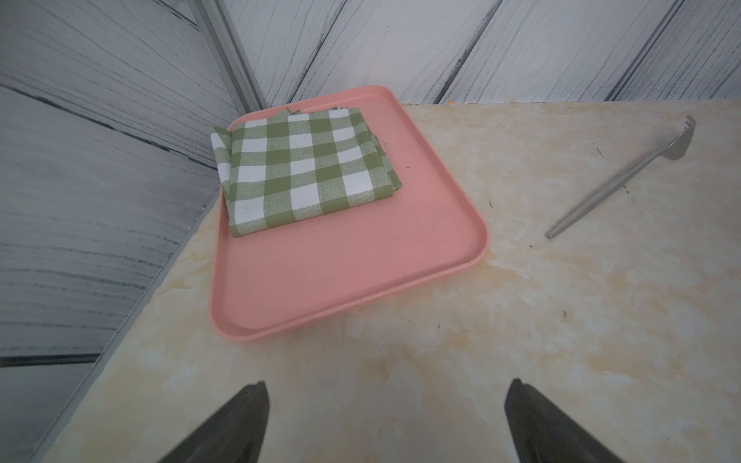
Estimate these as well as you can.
Compute the lateral displacement of the pink tray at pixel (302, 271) from the center of the fingertips. (in millimetres) A rough figure will do. Spell it out.

fifty-nine millimetres left

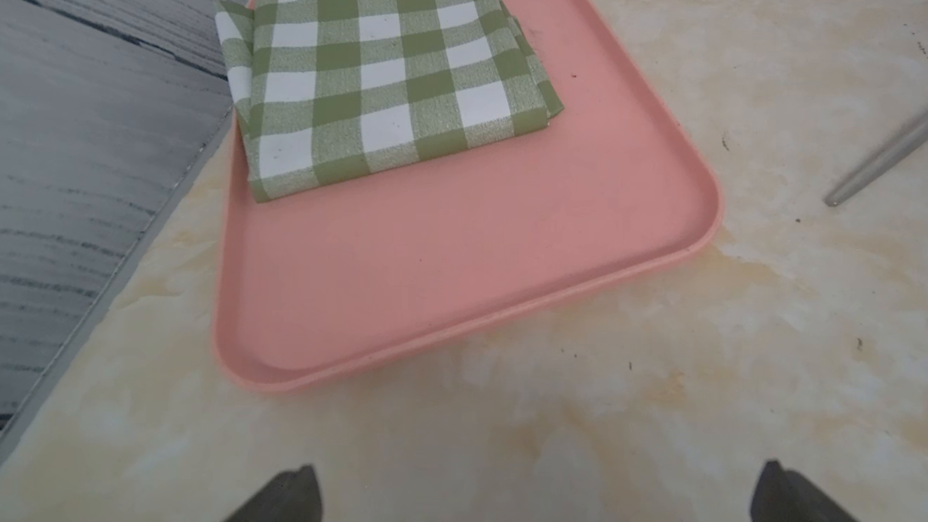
Compute the lateral displacement of the pink tray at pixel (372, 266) from the center of the fingertips. (in millimetres) A rough figure will do. Spell it out.

sixty-three millimetres left

